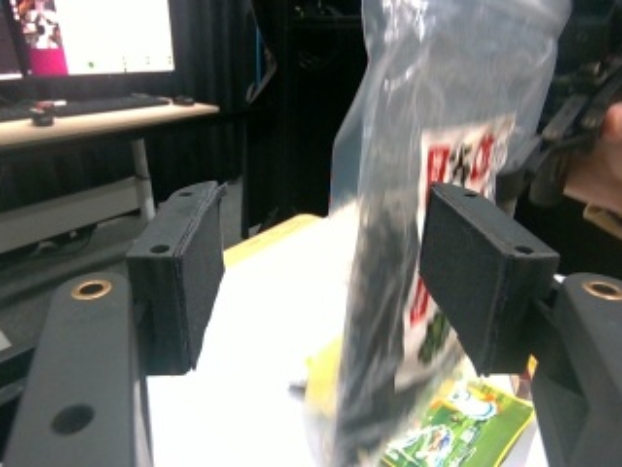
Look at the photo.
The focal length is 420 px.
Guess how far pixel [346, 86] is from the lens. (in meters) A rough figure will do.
1.35 meters
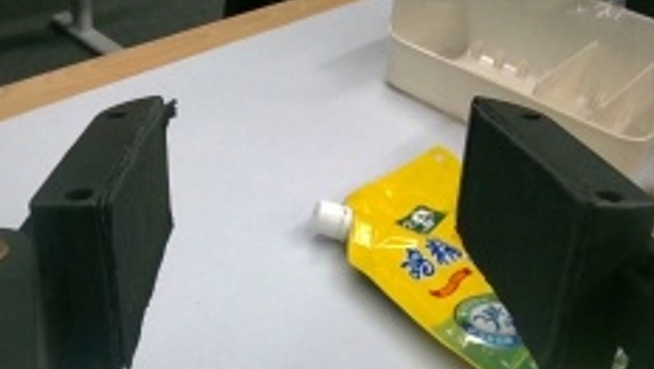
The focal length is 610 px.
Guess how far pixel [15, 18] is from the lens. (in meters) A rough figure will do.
1.99 meters
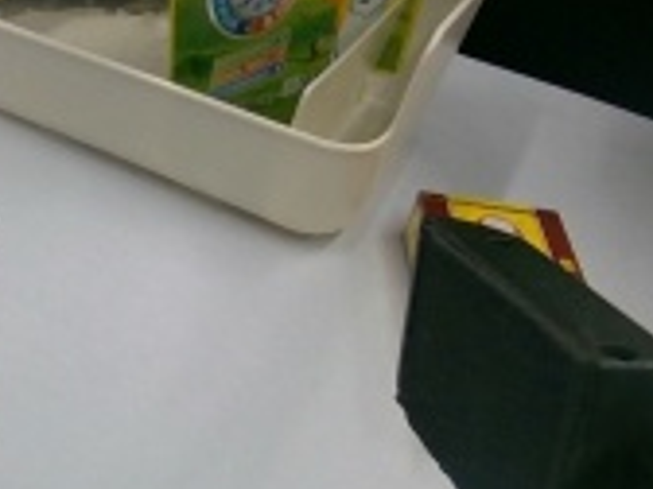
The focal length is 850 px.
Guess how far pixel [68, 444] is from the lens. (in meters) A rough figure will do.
0.25 meters
